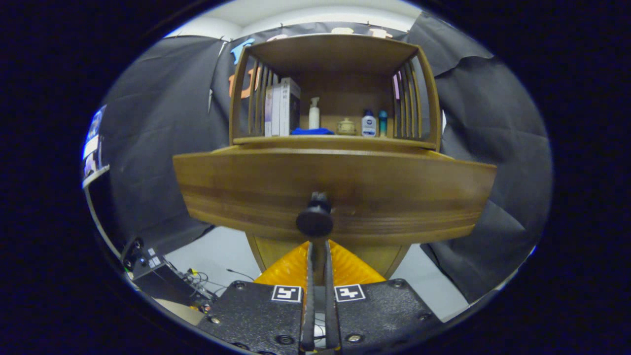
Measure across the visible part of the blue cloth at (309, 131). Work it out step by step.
True span ≈ 14.3 cm
Edges: (293, 131), (332, 131)
Apparent span = 332 - 293 = 39 px
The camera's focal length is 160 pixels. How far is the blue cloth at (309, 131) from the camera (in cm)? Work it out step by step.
Distance = focal length * true span / apparent span = 160 * 14.3 / 39 = 58.7 cm
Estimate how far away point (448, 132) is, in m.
0.67
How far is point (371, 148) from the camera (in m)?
0.33
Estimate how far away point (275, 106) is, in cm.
51.5
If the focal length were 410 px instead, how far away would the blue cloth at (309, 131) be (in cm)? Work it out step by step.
Distance = focal length * true span / apparent span = 410 * 14.3 / 39 = 150.3 cm
